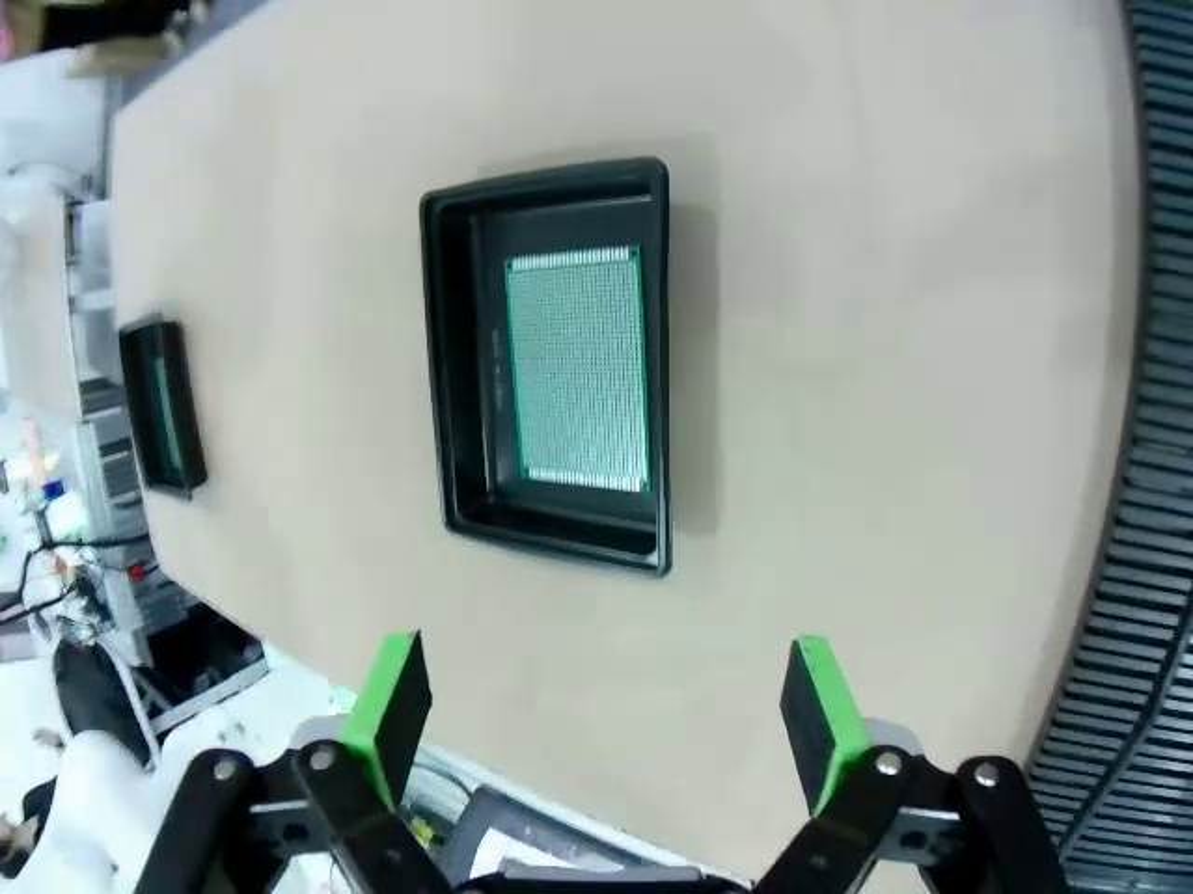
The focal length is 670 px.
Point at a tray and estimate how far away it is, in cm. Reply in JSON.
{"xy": [560, 520], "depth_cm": 35.5}
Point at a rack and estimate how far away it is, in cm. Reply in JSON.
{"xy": [1128, 561], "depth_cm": 20.2}
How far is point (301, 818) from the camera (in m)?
0.09
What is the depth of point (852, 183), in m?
0.24
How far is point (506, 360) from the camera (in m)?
0.35
